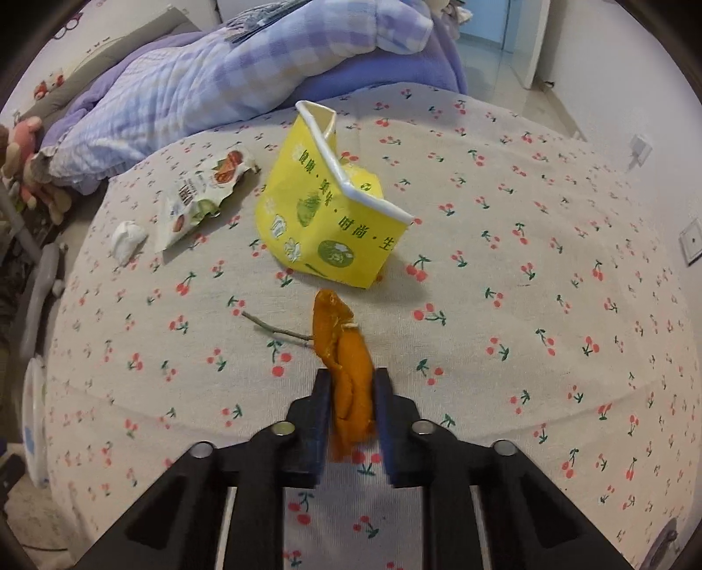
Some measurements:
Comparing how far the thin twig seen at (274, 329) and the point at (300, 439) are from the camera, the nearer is the point at (300, 439).
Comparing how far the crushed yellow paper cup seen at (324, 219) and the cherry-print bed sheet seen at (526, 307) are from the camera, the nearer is the crushed yellow paper cup.
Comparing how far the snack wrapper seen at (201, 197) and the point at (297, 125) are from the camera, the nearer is the point at (297, 125).
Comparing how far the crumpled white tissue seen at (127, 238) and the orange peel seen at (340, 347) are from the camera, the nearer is the orange peel.
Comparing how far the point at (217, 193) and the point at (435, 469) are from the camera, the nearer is the point at (435, 469).
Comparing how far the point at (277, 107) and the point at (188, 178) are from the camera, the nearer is the point at (188, 178).
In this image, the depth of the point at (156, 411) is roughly 12.4 centimeters.
